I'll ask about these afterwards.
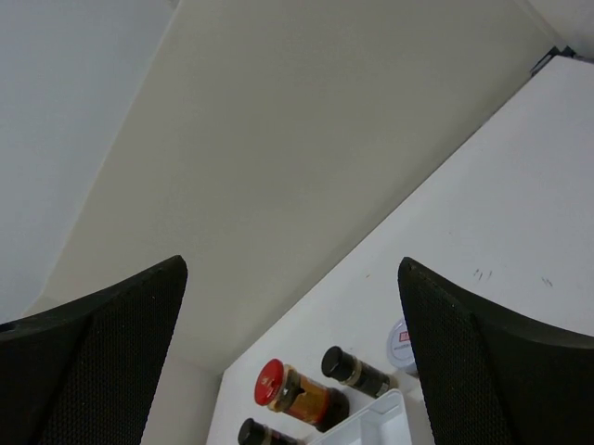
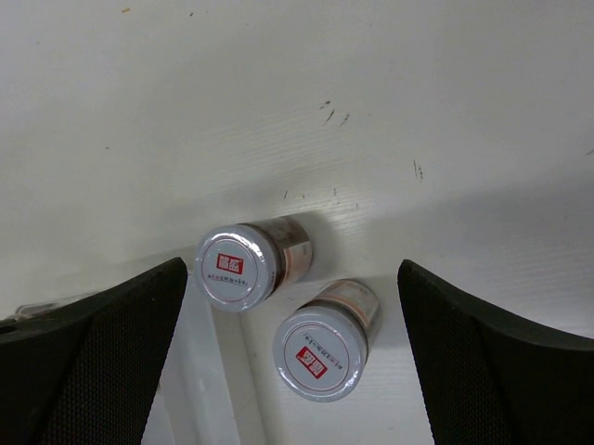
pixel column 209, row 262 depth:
26 cm
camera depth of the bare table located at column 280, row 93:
33 cm
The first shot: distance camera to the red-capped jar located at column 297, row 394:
51 cm
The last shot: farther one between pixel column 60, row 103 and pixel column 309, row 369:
Pixel column 60, row 103
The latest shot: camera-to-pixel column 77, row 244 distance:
43 cm
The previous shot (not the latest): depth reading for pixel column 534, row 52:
64 cm
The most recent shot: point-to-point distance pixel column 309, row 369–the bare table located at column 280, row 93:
23 cm
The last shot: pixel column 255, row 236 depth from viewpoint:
25 cm
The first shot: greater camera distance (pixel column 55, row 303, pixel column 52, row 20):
Pixel column 55, row 303
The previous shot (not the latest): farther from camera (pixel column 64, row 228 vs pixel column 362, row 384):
Pixel column 64, row 228
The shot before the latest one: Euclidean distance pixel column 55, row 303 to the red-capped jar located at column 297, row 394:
81 cm
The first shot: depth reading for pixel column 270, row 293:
95 cm
